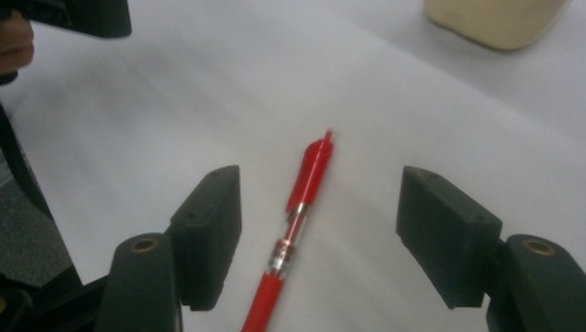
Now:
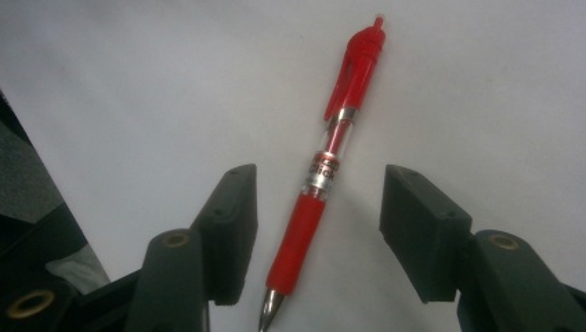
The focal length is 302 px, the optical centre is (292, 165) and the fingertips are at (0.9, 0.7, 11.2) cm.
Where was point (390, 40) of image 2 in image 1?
[339, 147]
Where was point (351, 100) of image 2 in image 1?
[307, 196]
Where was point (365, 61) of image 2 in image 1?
[317, 166]
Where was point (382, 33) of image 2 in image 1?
[331, 145]
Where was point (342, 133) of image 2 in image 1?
[298, 224]
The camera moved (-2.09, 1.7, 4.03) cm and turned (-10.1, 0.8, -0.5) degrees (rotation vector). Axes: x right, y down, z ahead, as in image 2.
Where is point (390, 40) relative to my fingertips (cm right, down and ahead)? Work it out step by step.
In image 1: (339, 147)
Lens distortion: small
With the camera's turn undone = (339, 147) rotated by (10.1, -0.8, 0.5) degrees = (336, 93)
Parallax in x = 336 - 390 = -54 px
Pixels from centre = 336 - 292 = 44 px
Depth = (focal length * move right - pixels from centre * move ahead) / parallax = (302 * (-2.09) - 44 * 4.03) / (-54) = (-631.18 - 177.32) / (-54) = -808.5 / (-54) = 15.0 cm
Right of the camera = (x - centre x) * depth / focal length = (390 - 292) * 15.0 / 302 = 4.9 cm
Down from the camera = (y - centre y) * depth / focal length = (40 - 165) * 15.0 / 302 = -6.2 cm
From the fingertips = (right, down, depth) - fingertips = (4.9, -6.2, 15.0) - (0.9, 0.7, 11.2) = (4.0, -6.9, 3.8) cm
Is that point where the fingertips would close? no
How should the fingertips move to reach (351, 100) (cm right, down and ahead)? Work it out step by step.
In image 1: (307, 196)
Lens distortion: small
With the camera's turn undone = (307, 196) rotated by (10.1, -0.8, 0.5) degrees = (303, 143)
Parallax in x = 303 - 351 = -48 px
Pixels from centre = 303 - 292 = 11 px
Depth = (focal length * move right - pixels from centre * move ahead) / parallax = (302 * (-2.09) - 11 * 4.03) / (-48) = (-631.18 - 44.33) / (-48) = -675.51 / (-48) = 14.1 cm
Right of the camera = (x - centre x) * depth / focal length = (351 - 292) * 14.1 / 302 = 2.8 cm
Down from the camera = (y - centre y) * depth / focal length = (100 - 165) * 14.1 / 302 = -3.0 cm
From the fingertips = (right, down, depth) - fingertips = (2.8, -3.0, 14.1) - (0.9, 0.7, 11.2) = (1.9, -3.7, 2.9) cm
Is that point where the fingertips would close? no
